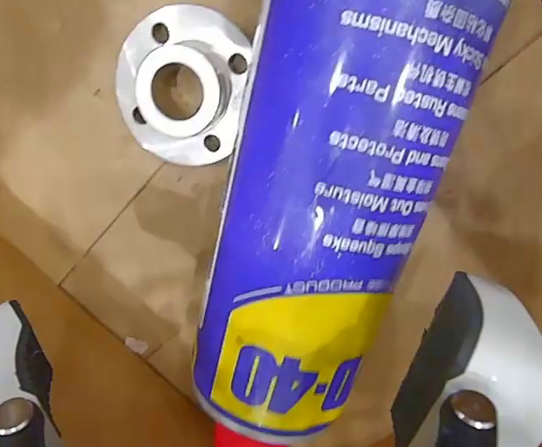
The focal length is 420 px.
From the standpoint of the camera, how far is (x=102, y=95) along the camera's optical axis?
17.1 centimetres

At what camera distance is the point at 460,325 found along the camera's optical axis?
9.1 cm

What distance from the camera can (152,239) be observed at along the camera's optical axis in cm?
19.1

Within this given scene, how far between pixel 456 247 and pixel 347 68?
10.9 centimetres

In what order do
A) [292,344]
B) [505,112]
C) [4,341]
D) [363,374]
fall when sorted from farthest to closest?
[363,374]
[505,112]
[292,344]
[4,341]

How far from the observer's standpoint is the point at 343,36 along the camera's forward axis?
0.334ft

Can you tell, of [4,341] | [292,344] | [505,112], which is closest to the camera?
[4,341]

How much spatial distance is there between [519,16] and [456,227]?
3.17 inches

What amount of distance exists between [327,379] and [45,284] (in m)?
0.146

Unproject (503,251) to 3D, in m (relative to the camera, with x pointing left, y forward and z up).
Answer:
(-0.098, 0.179, -0.013)

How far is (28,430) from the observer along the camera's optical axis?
74 mm

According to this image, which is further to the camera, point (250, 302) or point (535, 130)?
point (535, 130)

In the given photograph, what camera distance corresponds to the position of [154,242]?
0.627 feet

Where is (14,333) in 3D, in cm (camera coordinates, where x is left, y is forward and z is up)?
(6.0, 9.5, -2.6)

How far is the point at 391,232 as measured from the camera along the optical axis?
119 millimetres

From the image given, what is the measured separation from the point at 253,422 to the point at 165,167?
106mm

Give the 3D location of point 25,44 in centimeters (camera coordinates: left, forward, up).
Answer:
(9.8, 16.6, 7.1)

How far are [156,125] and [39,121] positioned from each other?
5.7 cm

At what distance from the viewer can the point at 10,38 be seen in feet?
0.544

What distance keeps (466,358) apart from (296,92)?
73 millimetres

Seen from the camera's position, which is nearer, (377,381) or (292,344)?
(292,344)

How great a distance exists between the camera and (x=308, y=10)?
0.104 metres

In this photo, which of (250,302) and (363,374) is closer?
(250,302)
